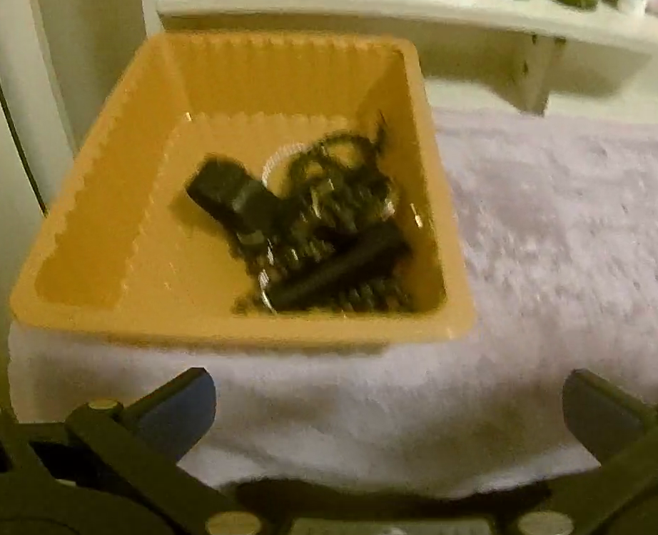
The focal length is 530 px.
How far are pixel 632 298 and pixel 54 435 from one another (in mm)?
329

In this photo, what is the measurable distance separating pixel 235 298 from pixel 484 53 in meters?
0.36

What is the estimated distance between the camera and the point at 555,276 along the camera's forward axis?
0.32 m

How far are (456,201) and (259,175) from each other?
0.14 meters

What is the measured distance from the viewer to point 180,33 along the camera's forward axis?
378 millimetres

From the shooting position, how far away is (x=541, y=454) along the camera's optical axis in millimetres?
250

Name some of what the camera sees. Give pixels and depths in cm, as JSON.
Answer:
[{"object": "orange tray", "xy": [69, 228], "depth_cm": 25.6}, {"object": "jewelry", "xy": [312, 228], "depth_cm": 29.0}]

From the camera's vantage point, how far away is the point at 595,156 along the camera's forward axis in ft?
1.31

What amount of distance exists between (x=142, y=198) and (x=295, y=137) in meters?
0.13

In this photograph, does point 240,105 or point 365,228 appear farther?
point 240,105

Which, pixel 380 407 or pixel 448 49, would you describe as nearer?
pixel 380 407

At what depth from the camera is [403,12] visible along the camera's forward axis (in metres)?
0.37

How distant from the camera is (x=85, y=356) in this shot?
27.9 centimetres

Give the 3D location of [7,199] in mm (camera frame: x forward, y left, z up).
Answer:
(518, 366, 71)

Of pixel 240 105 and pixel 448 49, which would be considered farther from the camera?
pixel 448 49

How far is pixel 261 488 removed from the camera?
259 millimetres

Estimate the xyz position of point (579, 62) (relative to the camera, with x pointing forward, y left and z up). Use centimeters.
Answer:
(48.2, -25.9, 21.5)

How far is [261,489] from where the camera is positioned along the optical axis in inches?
10.21
